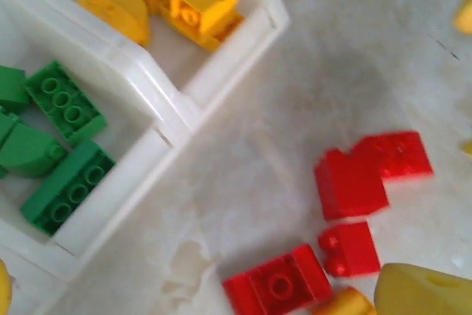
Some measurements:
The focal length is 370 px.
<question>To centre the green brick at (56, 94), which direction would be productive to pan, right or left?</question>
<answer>Left</answer>
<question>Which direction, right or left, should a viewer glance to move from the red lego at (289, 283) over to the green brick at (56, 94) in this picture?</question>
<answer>Left</answer>
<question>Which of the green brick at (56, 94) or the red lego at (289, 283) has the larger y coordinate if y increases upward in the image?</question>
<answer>The green brick</answer>
